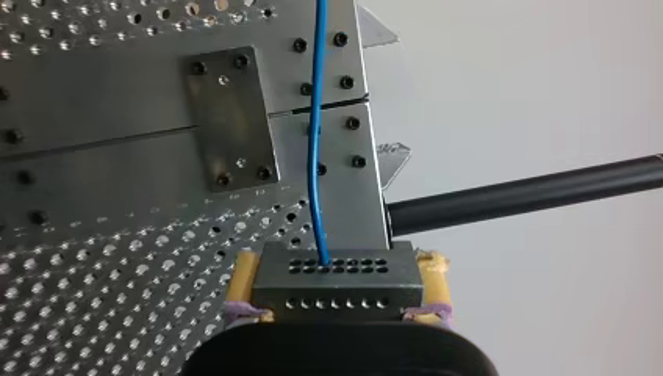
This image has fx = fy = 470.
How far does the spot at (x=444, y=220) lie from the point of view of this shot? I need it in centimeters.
40.6 centimeters

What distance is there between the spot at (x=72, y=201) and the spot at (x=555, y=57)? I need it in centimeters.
40.2 centimeters

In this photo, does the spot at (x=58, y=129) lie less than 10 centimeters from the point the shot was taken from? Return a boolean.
false

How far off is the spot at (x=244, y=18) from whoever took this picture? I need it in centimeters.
33.3 centimeters

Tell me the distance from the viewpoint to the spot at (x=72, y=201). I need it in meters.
0.351 meters

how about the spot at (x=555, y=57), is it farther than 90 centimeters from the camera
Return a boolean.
false

